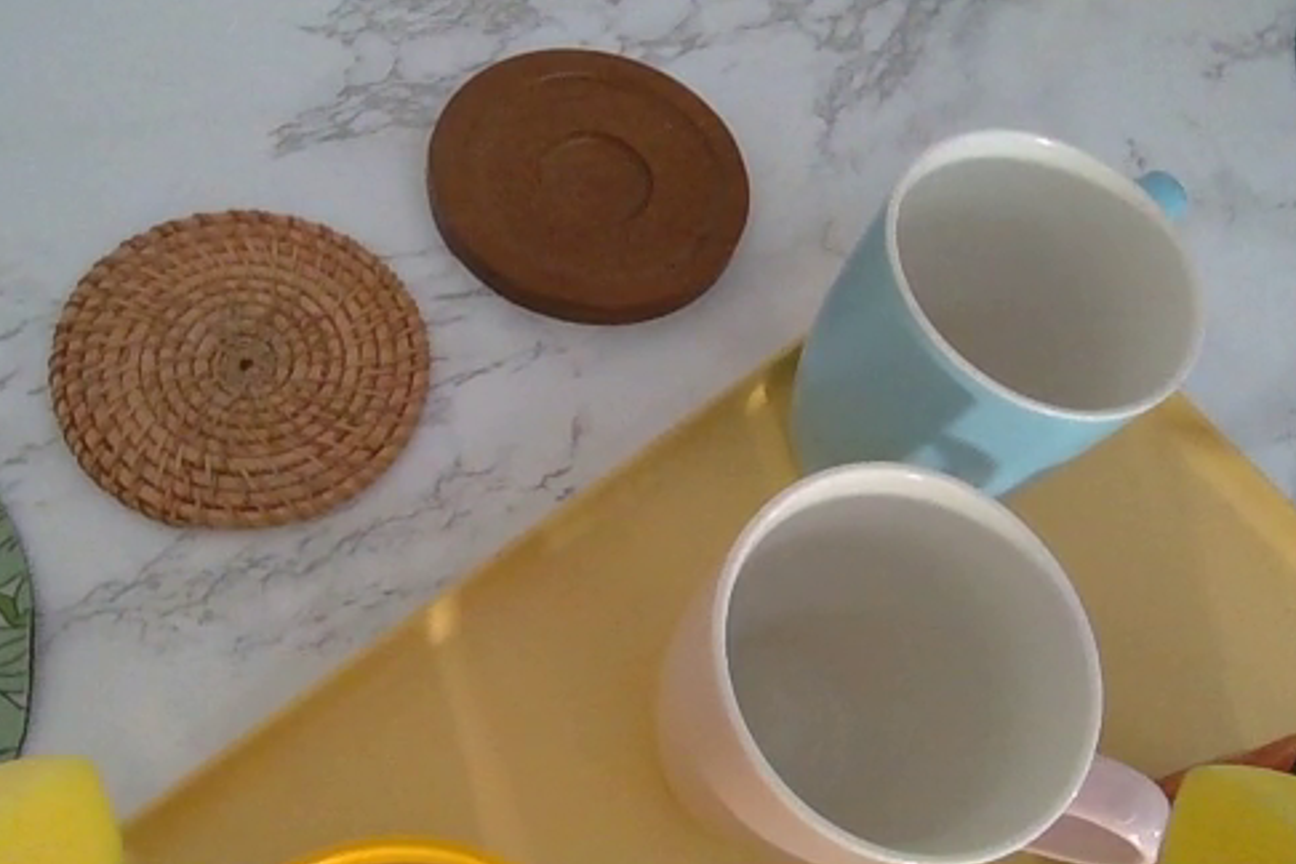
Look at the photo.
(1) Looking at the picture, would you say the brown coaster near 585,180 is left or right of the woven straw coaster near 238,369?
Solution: right
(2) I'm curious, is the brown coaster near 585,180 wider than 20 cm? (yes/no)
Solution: no
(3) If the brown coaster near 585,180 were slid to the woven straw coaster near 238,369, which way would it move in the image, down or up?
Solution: down
